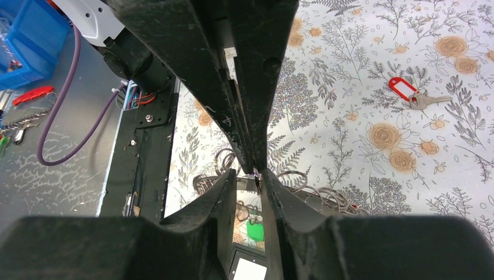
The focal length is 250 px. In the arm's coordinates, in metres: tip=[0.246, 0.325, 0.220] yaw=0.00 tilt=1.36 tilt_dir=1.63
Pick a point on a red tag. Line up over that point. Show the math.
Red tag: at (402, 87)
Going straight down, the gripper lands at: (248, 173)
Error right in the picture ≈ 0.178 m
Error up in the picture ≈ 0.188 m
Picture right, in the arm's axes = (cos(yaw), sin(yaw)) = (cos(0.00), sin(0.00)) = (1.000, 0.000)
Picture up, in the arm's axes = (-sin(yaw), cos(yaw)) = (0.000, 1.000)
Move = error right × picture right + error up × picture up = 0.178 × (1.000, 0.000) + 0.188 × (0.000, 1.000) = (0.178, 0.188) m
Goal = tip + move = (0.246, 0.325) + (0.178, 0.188) = (0.424, 0.513) m
Distance to move = √(0.178² + 0.188²) = 0.259 m
Lined up before the move (within 0.02 m)? 0.259 ≥ 0.02, so no
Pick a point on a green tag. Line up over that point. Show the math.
Green tag: at (254, 228)
Going straight down, the gripper lands at: (248, 173)
Error right in the picture ≈ -0.052 m (as if seen from straight overhead; perspective puts the point's pixel right of the landing spot)
Error up in the picture ≈ 0.000 m
Picture right, in the arm's axes = (cos(yaw), sin(yaw)) = (cos(0.00), sin(0.00)) = (1.000, 0.000)
Picture up, in the arm's axes = (-sin(yaw), cos(yaw)) = (0.000, 1.000)
Move = error right × picture right + error up × picture up = -0.052 × (1.000, 0.000) + 0.000 × (0.000, 1.000) = (-0.052, 0.000) m
Goal = tip + move = (0.246, 0.325) + (-0.052, 0.000) = (0.194, 0.325) m
Distance to move = √((-0.052)² + 0.000²) = 0.052 m
Lined up before the move (within 0.02 m)? 0.052 ≥ 0.02, so no
